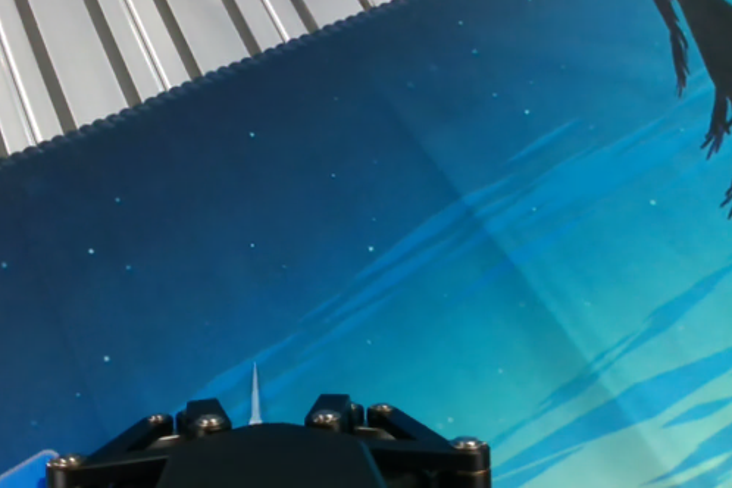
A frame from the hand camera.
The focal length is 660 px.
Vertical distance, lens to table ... 330 millimetres.
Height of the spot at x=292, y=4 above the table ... 0 millimetres.
